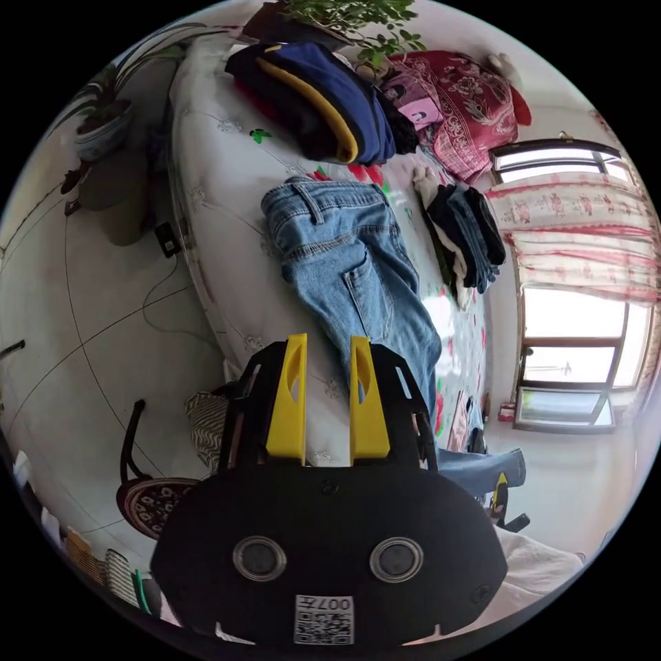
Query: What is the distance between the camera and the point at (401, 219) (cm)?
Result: 47.9 centimeters
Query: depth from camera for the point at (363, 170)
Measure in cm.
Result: 36.9 centimeters
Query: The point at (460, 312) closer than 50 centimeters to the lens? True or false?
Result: false
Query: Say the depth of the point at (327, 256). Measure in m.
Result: 0.209 meters
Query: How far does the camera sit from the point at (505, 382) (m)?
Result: 2.048 meters
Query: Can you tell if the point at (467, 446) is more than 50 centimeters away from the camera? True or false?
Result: true
